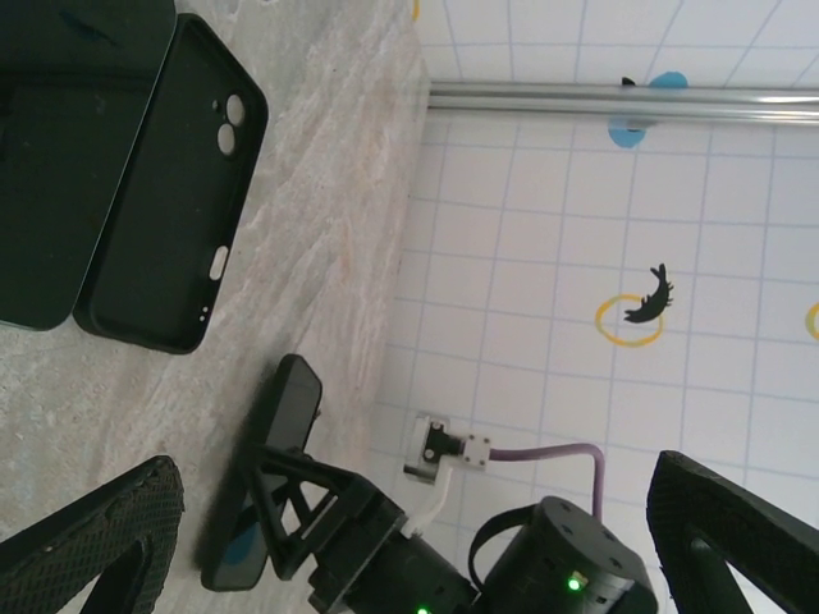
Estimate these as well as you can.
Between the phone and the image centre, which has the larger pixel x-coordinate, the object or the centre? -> the centre
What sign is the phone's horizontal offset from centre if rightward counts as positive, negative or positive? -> negative
